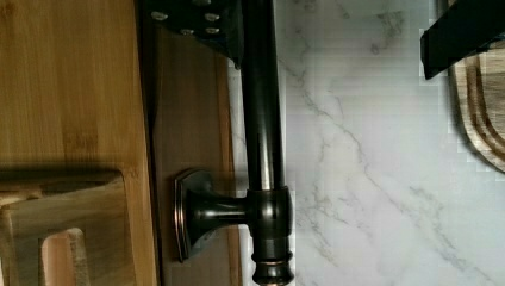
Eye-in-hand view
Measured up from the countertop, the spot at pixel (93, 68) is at 12.5 cm.
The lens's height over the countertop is 28.0 cm.
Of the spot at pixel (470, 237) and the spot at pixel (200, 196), the spot at pixel (470, 237) is lower.
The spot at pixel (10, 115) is 12.4 cm above the countertop.
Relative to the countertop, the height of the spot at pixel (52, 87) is 12.4 cm.
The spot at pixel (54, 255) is 16.9 cm above the countertop.
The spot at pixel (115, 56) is 12.4 cm above the countertop.
